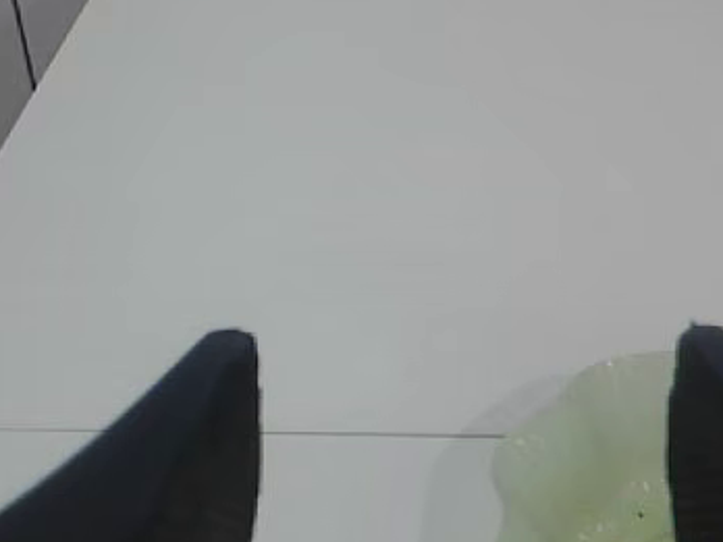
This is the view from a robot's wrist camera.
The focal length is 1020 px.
Query: How far is the plate at column 611, row 501 displaced vertically from the end effector's aim, in the end effector frame?
A) 26.1 cm down B) 26.1 cm up
Result: A
Query: Advance the TCP 60 cm along its approach direction: would it remain short of the plate at column 611, row 501?
A) No B) Yes
Result: A
Query: how far left or right do the fingers have to go to be in line with the plate at column 611, row 501
A) 7.3 cm to the left B) 7.3 cm to the right
Result: B
